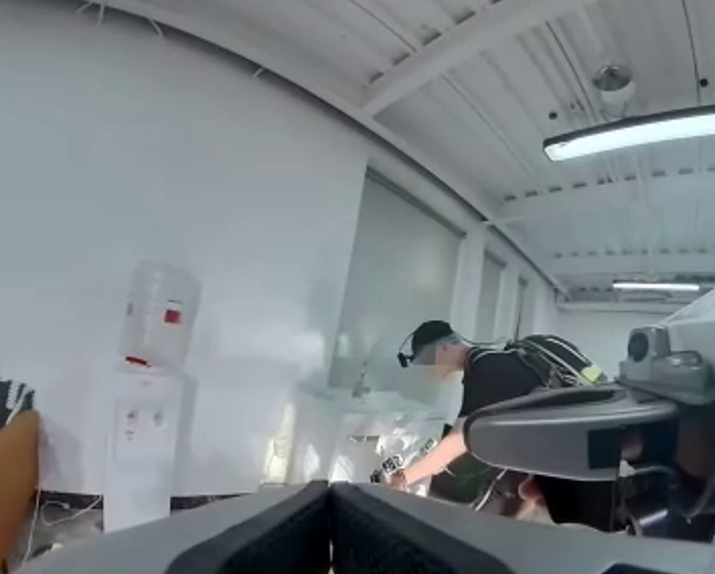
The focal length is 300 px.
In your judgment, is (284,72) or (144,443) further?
(284,72)

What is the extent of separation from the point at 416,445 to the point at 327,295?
1163mm

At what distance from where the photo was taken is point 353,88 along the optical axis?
207.4 cm

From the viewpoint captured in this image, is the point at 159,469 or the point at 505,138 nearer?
the point at 159,469

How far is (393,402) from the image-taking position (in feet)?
7.225

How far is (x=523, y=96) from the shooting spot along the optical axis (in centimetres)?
190.9

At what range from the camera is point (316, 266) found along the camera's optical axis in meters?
2.011

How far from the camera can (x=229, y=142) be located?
1681 mm

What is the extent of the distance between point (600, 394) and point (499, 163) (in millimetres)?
3108

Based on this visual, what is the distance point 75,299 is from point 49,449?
774mm

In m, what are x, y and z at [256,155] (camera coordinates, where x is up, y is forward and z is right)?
(0.828, 1.784, -0.606)

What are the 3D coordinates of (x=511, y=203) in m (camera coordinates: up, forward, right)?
(0.957, 3.296, 1.723)

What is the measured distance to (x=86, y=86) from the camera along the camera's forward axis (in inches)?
45.44

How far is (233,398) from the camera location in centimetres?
158.0

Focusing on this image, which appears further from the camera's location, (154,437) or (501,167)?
(501,167)

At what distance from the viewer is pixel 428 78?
1.751 m

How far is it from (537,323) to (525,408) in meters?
5.248

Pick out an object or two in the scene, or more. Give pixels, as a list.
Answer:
- water dispenser (156,406)
